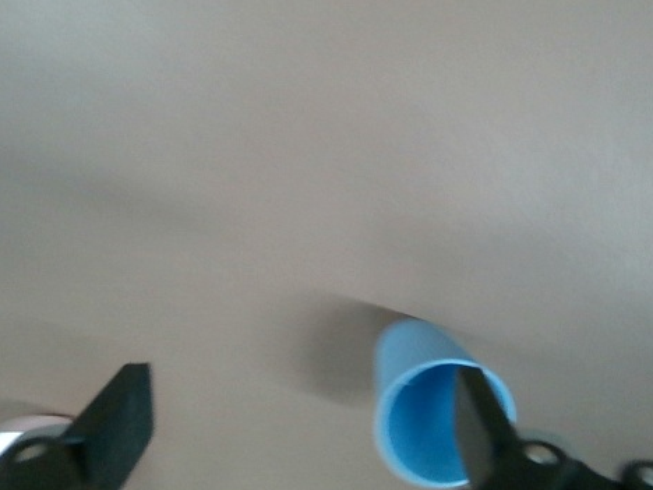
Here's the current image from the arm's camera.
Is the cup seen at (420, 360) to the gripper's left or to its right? right
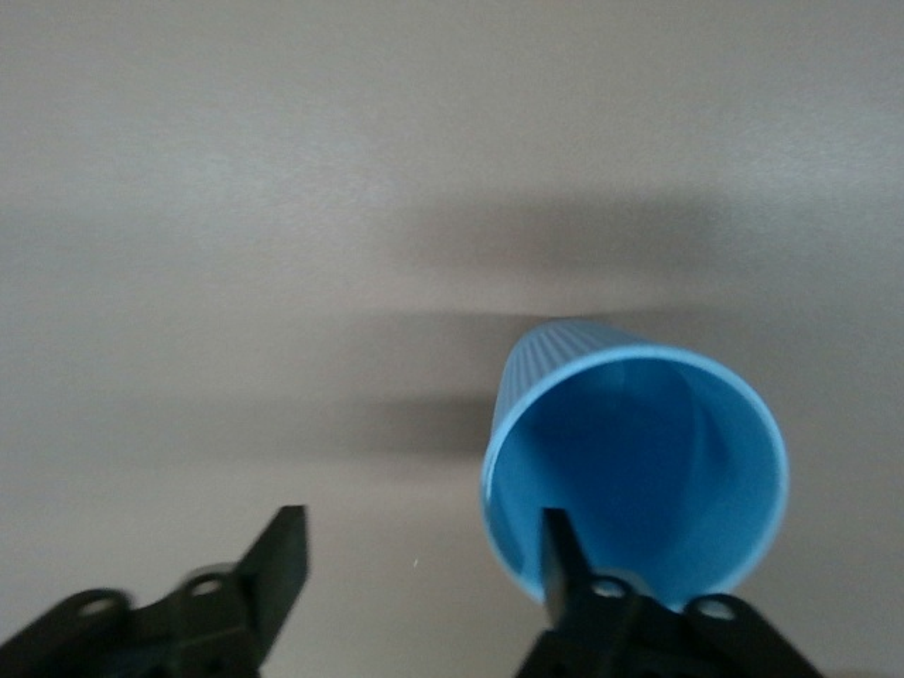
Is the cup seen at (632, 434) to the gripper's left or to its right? right
